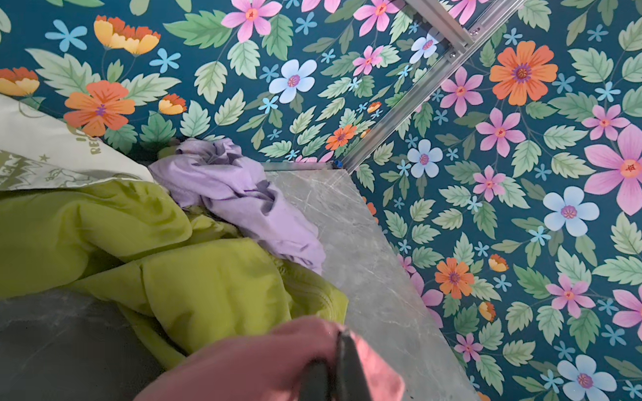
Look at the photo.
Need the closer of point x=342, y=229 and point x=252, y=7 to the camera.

point x=252, y=7

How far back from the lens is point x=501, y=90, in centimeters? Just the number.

65.7

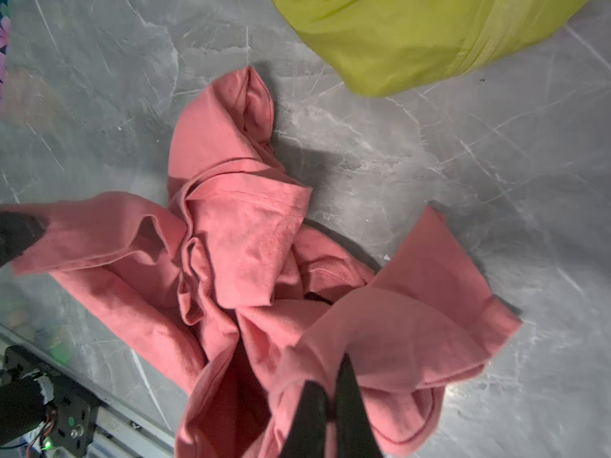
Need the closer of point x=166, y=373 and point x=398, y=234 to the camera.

point x=398, y=234

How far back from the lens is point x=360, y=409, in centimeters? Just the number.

6.8

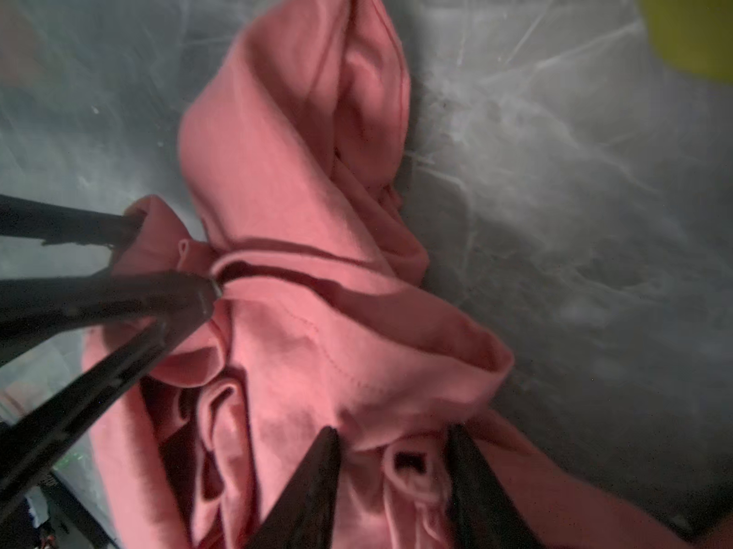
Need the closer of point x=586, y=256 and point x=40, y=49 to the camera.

point x=586, y=256

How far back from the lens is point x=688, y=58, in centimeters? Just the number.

8.1

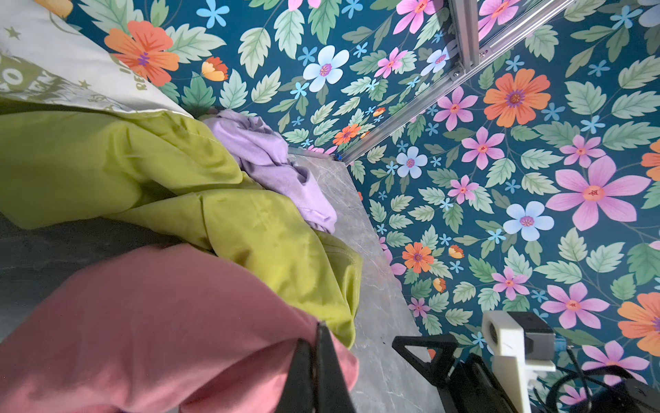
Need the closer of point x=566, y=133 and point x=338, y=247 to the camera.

point x=338, y=247

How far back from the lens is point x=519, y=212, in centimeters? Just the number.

55.3

